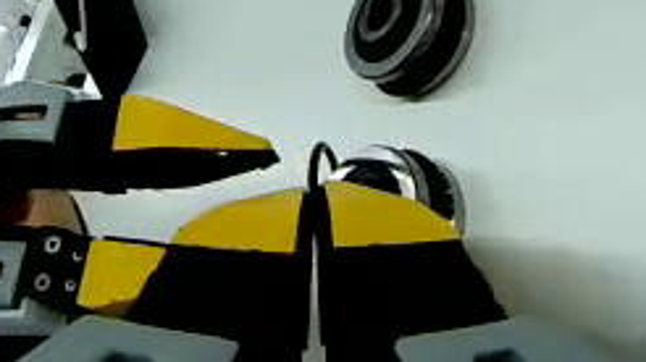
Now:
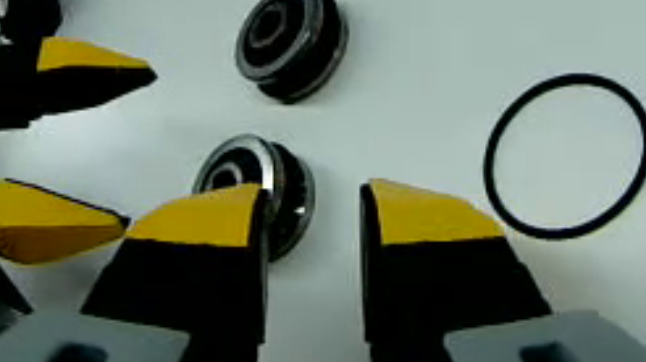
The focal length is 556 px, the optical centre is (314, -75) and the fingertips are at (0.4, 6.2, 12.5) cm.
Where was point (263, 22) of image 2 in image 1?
[374, 9]
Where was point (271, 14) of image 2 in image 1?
out of view
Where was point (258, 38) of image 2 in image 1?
[371, 29]
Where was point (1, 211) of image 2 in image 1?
[107, 283]
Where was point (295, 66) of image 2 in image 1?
[420, 56]
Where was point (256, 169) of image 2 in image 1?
[388, 181]
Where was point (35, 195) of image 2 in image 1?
[140, 252]
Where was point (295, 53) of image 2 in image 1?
[418, 41]
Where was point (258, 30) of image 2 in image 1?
[369, 19]
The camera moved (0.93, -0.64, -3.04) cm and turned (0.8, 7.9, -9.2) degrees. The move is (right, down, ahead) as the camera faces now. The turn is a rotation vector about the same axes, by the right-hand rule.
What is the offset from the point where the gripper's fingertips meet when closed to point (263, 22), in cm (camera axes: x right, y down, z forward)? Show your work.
Same point in image 1: (374, 9)
Lens distortion: small
Corrected for the turn = (374, 9) rotated by (-0.8, -7.9, 9.2) degrees = (283, 19)
Shift in x = 283 - 263 = 20 px
Pixels from centre = 283 - 314 = -31 px
Depth = (focal length · move right - pixels from centre · move ahead) / shift = (556 · 0.93 - (-31) · (-3.04)) / 20 = (517.08 - 94.24) / 20 = 422.84 / 20 = 21.1 cm
Right of the camera = (x - centre x) · depth / focal length = (263 - 314) · 21.1 / 556 = -1.9 cm
Down from the camera = (y - centre y) · depth / focal length = (22 - (-75)) · 21.1 / 556 = 3.7 cm
From the fingertips = (right, down, depth) - fingertips = (-1.9, 3.7, 21.1) - (0.4, 6.2, 12.5) = (-2.3, -2.5, 8.6) cm
If I closed now, would that point be between the fingertips? no
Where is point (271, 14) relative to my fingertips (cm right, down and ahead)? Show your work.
Same point in image 1: out of view, so can't triangulate
Estimated depth ≈ 20.7 cm
Right of the camera = (x - centre x) · depth / focal length = (271 - 314) · 20.7 / 556 = -1.6 cm
Down from the camera = (y - centre y) · depth / focal length = (14 - (-75)) · 20.7 / 556 = 3.3 cm
From the fingertips = (right, down, depth) - fingertips = (-1.6, 3.3, 20.7) - (0.4, 6.2, 12.5) = (-2.0, -2.9, 8.2) cm
If I closed now, would that point be between the fingertips? no
